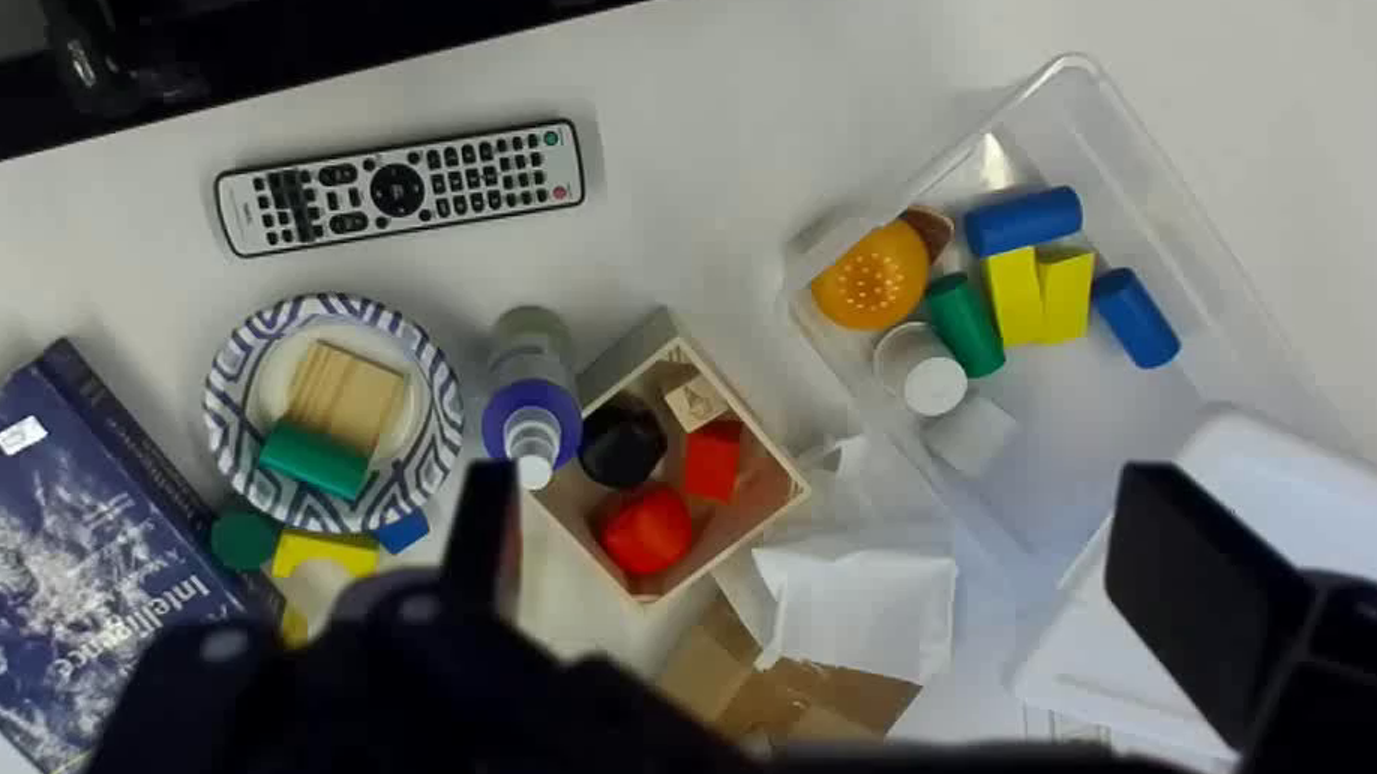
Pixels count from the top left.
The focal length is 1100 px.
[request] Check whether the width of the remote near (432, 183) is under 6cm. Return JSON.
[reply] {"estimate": true}
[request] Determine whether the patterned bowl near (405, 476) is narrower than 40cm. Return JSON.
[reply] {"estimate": true}
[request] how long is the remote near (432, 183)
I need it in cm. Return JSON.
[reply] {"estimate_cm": 20.1}
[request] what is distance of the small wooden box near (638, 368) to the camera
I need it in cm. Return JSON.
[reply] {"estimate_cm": 61.3}
